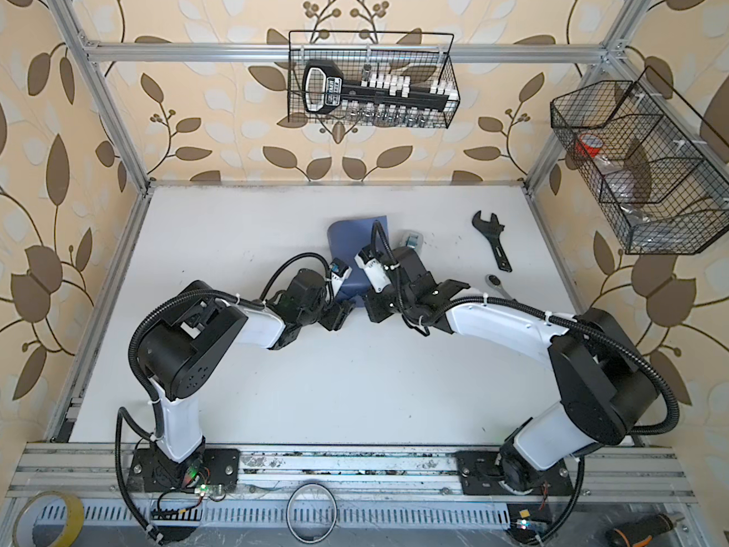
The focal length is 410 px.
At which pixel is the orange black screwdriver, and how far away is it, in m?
(625, 537), 0.665 m
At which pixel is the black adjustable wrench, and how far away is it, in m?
(492, 228), 1.107 m
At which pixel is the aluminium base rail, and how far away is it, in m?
(50, 486), 0.747 m
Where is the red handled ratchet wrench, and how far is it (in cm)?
(491, 279), 100.3 cm
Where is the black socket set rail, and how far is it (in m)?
(325, 88), 0.851 m
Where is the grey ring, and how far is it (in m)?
(293, 493), 0.692 m
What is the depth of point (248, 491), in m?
0.734
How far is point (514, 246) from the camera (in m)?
1.082
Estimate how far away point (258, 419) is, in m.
0.913
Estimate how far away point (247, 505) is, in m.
0.724
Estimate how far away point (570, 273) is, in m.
1.088
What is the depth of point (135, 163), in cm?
119.1
